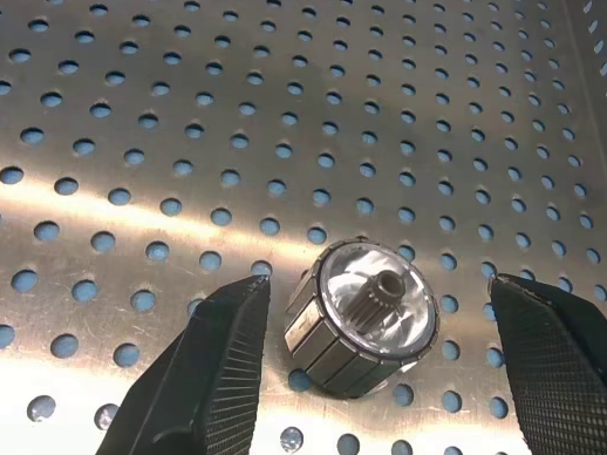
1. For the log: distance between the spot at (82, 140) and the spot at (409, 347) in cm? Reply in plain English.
About 14.9 centimeters apart.
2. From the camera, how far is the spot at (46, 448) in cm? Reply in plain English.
I'd estimate 13.7 centimeters.
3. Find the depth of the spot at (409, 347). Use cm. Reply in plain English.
That's 13.4 centimeters.
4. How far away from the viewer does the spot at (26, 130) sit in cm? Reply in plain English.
Around 18.5 centimeters.
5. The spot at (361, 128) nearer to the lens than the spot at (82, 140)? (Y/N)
N
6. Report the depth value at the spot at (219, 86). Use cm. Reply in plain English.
I'd estimate 21.4 centimeters.
